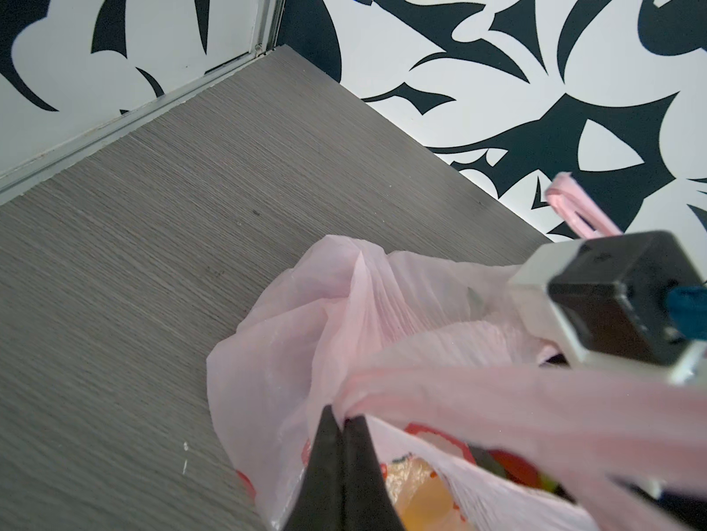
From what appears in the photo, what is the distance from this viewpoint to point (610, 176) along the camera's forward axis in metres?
0.531

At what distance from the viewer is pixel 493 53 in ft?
1.527

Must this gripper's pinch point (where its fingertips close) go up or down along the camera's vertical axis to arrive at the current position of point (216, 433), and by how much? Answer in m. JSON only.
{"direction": "down", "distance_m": 0.064}

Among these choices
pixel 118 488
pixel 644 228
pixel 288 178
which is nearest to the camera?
pixel 118 488

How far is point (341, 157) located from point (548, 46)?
34.4 cm

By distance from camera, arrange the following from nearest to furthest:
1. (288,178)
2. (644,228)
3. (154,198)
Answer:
(154,198), (288,178), (644,228)

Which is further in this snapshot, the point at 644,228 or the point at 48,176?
the point at 644,228

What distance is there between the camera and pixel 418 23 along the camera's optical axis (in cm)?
46.5

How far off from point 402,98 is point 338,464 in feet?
1.922

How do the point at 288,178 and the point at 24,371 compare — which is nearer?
the point at 24,371

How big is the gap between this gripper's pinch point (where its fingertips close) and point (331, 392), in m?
0.034

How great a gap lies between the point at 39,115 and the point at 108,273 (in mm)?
189

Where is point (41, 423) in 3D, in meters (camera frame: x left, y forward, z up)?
(0.190, 0.174, -0.089)

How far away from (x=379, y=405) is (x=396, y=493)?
0.057 meters

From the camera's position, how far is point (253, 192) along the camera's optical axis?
32.7 centimetres

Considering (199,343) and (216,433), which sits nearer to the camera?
(216,433)

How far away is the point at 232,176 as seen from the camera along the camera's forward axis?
32.4 cm

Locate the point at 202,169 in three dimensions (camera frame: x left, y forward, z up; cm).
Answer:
(16.5, 31.0, 9.8)

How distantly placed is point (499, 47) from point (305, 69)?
310mm

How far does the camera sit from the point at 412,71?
20.11 inches

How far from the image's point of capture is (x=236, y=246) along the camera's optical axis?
287 millimetres

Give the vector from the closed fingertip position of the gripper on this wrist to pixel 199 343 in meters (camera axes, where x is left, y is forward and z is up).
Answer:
(0.118, 0.137, -0.010)

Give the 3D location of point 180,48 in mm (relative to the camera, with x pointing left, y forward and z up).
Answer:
(238, 382, 277)

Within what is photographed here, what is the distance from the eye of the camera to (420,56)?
494 millimetres

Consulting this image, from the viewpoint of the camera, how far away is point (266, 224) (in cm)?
31.6

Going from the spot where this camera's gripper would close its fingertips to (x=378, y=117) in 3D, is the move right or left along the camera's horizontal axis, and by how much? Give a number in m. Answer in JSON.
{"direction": "right", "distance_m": 0.049}

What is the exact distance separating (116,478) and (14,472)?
5.0cm
